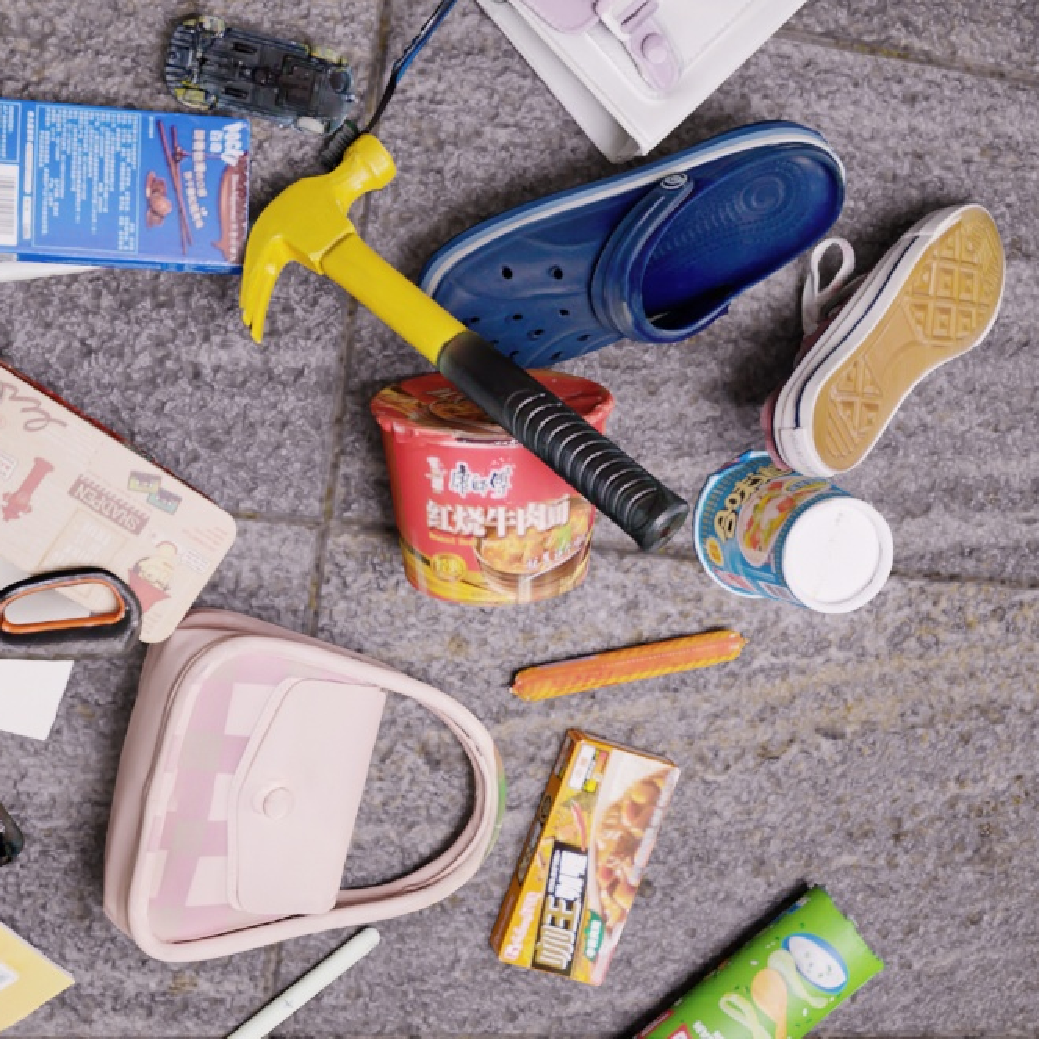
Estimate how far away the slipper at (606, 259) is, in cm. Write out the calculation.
Edge pixels: (432, 300), (839, 156)
Actual size parallel to the image plane ≈ 24.4 cm
Apparent size = sqrt((839 - 432)^2 + (300 - 156)^2) = 432 px
Focal length ≈ 1440 px
Distance from the camera = focal length * actual size / apparent size = 1440 * 24.4 / 432 = 81.3 cm
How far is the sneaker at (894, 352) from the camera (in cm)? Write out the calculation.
Edge pixels: (992, 217), (767, 444)
Actual size parallel to the image plane ≈ 19.9 cm
Apparent size = sqrt((992 - 767)^2 + (444 - 217)^2) = 320 px
Distance from the camera = focal length * actual size / apparent size = 1440 * 19.9 / 320 = 89.5 cm
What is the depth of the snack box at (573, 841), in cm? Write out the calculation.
Edge pixels: (624, 746), (540, 971)
Actual size parallel to the image plane ≈ 15.5 cm
Apparent size = sqrt((624 - 540)^2 + (971 - 746)^2) = 240 px
Distance from the camera = focal length * actual size / apparent size = 1440 * 15.5 / 240 = 93.0 cm
